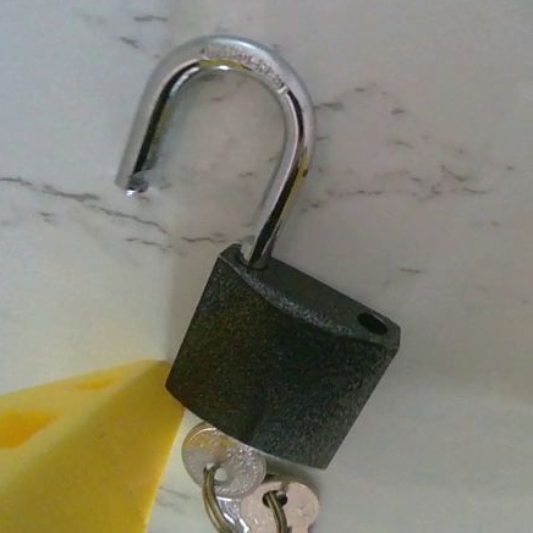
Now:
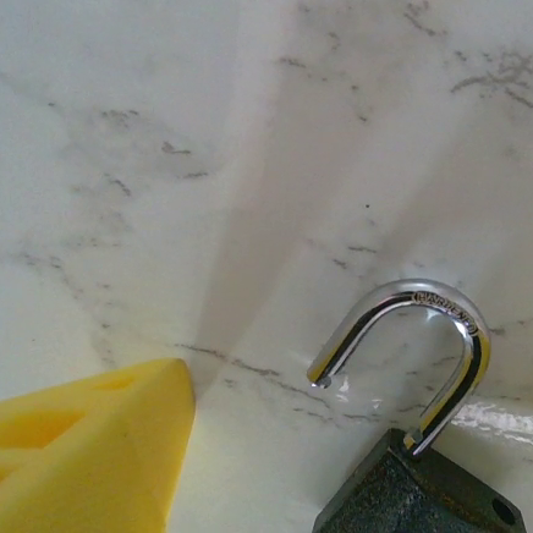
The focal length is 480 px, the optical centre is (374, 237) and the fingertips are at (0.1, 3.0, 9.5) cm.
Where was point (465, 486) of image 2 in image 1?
[321, 297]
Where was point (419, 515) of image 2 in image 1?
[261, 325]
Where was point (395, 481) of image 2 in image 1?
[229, 290]
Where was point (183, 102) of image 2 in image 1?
out of view
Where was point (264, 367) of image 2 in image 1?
[80, 191]
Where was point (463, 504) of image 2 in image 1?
[315, 311]
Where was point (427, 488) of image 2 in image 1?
[264, 293]
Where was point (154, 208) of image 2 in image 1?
out of view
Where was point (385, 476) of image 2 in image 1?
[220, 287]
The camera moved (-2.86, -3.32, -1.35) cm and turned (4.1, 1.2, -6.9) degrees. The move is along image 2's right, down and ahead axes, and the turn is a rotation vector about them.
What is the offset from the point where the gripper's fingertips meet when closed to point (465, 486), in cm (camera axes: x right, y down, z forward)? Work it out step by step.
Match in image 1: (321, 297)
Lens distortion: small
With the camera's turn undone = (321, 297) rotated by (-4.1, -1.2, 6.9) degrees = (301, 325)
Parallax in x = 301 − 465 = -164 px
Pixels from centre = 301 − 374 = -73 px
Depth = (focal length × move right − pixels from centre × move ahead) / parallax = (480 × (-2.86) − (-73) × (-1.35)) / (-164) = (-1372.8 − 98.55) / (-164) = -1471.35 / (-164) = 9.0 cm
Right of the camera = (x − centre x) × depth / focal length = (465 − 374) × 9.0 / 480 = 1.7 cm
Down from the camera = (y − centre y) × depth / focal length = (486 − 237) × 9.0 / 480 = 4.7 cm
From the fingertips = (right, down, depth) − fingertips = (1.7, 4.7, 9.0) − (0.1, 3.0, 9.5) = (1.6, 1.7, -0.5) cm
Would the fingertips close on that exact spot? maybe
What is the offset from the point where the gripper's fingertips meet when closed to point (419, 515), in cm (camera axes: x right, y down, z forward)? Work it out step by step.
Match in image 1: (261, 325)
Lens distortion: small
With the camera's turn undone = (261, 325) rotated by (-4.1, -1.2, 6.9) degrees = (237, 346)
Parallax in x = 237 − 419 = -182 px
Pixels from centre = 237 − 374 = -137 px
Depth = (focal length × move right − pixels from centre × move ahead) / parallax = (480 × (-2.86) − (-137) × (-1.35)) / (-182) = (-1372.8 − 184.95) / (-182) = -1557.75 / (-182) = 8.6 cm
Right of the camera = (x − centre x) × depth / focal length = (419 − 374) × 8.6 / 480 = 0.8 cm
Down from the camera = (y − centre y) × depth / focal length = (515 − 237) × 8.6 / 480 = 5.0 cm
From the fingertips = (right, down, depth) − fingertips = (0.8, 5.0, 8.6) − (0.1, 3.0, 9.5) = (0.7, 2.0, -0.9) cm
Would the fingertips close on that exact spot? maybe
